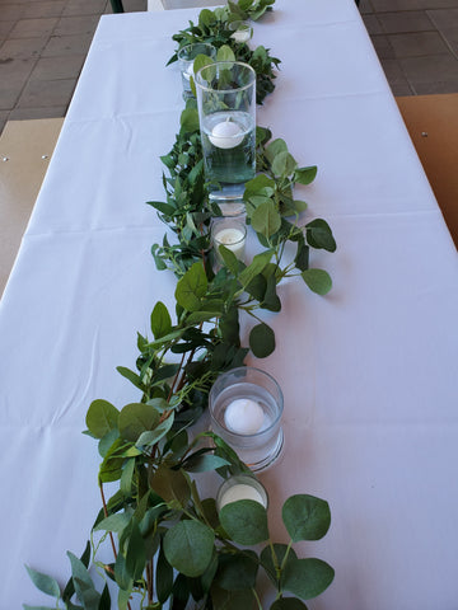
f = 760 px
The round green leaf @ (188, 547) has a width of 0.057 metres.
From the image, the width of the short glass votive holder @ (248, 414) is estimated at 0.095 metres.
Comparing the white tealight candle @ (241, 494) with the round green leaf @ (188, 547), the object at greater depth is the white tealight candle.
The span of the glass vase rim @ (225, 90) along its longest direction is 0.099 metres.
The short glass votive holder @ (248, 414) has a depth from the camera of 0.950 metres.
